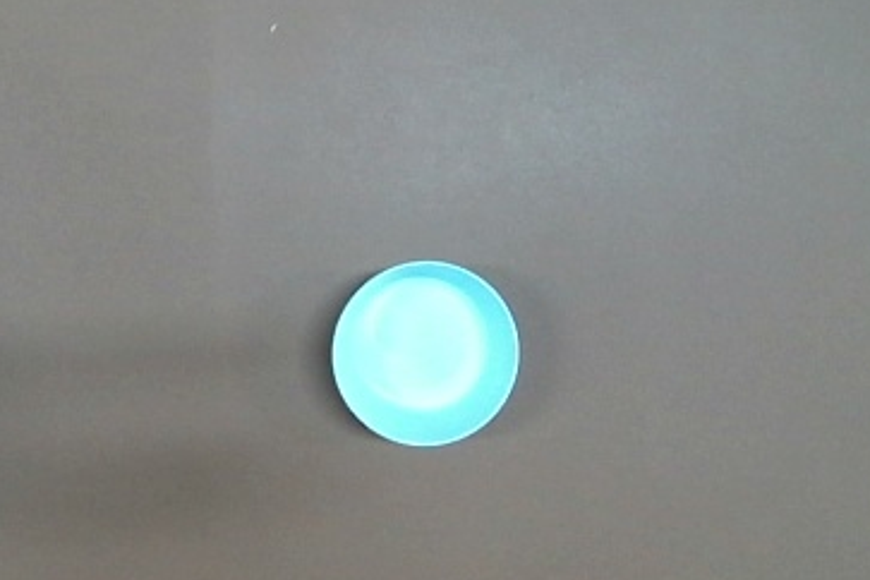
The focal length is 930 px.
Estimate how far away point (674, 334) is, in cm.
63.7
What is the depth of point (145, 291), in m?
0.637
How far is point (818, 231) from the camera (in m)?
0.629
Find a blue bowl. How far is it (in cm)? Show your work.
Pixel: (425, 343)
Edge pixels: (334, 353), (518, 353)
Apparent span = 518 - 334 = 184 px
Real span ~ 12.2 cm
Distance from the camera = focal length * real span / apparent span = 930 * 12.2 / 184 = 61.7 cm
